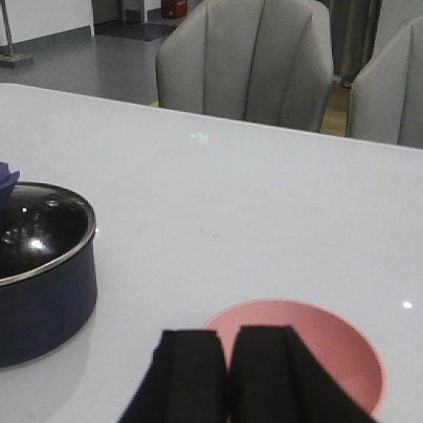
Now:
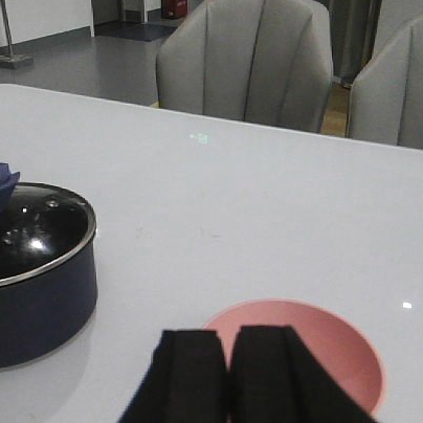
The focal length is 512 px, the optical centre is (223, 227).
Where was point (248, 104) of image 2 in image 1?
[248, 103]
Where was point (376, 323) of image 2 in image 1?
[376, 322]
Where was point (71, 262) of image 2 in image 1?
[71, 262]
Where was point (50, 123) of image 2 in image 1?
[50, 122]
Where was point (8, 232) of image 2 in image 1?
[8, 232]
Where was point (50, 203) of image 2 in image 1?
[50, 203]
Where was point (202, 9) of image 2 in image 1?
[202, 9]
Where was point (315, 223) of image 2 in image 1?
[315, 223]
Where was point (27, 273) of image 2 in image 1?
[26, 273]
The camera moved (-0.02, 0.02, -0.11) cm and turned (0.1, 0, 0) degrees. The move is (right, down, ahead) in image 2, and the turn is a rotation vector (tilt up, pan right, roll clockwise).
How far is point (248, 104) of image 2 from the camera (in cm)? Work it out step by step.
Match in image 1: (248, 103)
Lens distortion: small
Without the rotation = (248, 103) rotated by (-0.1, 0, 0) degrees = (248, 104)
Shift in x = 248 − 248 = 0 px, too small to triangulate
Estimated depth ≈ 134.1 cm
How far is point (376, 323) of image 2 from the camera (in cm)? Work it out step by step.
Match in image 1: (376, 322)
Lens distortion: small
Without the rotation = (376, 322) rotated by (-0.1, 0, 0) degrees = (376, 323)
Shift in x = 376 − 376 = 0 px, too small to triangulate
Estimated depth ≈ 47.5 cm
